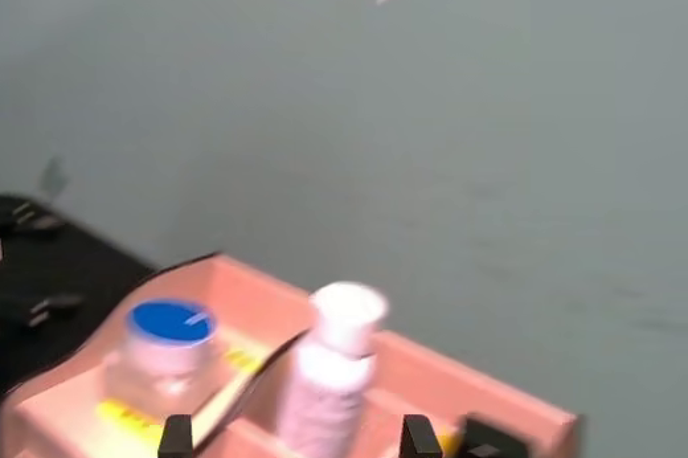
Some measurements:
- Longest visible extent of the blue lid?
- 2.0 inches, roughly.
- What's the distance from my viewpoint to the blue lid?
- The depth is 12.4 inches.
